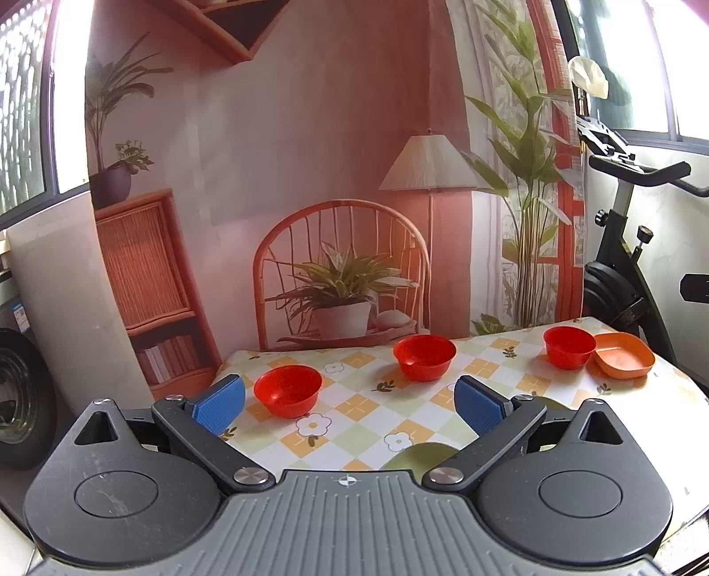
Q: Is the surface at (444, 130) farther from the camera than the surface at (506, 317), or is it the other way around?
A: the surface at (506, 317)
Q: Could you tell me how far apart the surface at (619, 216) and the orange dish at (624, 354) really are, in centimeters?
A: 46.7 centimetres
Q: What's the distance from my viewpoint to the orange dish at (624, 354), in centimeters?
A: 52.8 centimetres
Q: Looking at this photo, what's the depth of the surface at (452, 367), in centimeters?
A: 62.2 centimetres
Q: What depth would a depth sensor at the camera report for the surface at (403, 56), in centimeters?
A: 57.7 centimetres
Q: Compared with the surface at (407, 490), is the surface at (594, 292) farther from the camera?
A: yes
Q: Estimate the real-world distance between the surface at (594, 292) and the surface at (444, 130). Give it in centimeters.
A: 72.6 centimetres
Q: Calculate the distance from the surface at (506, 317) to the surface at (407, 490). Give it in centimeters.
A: 91.2 centimetres
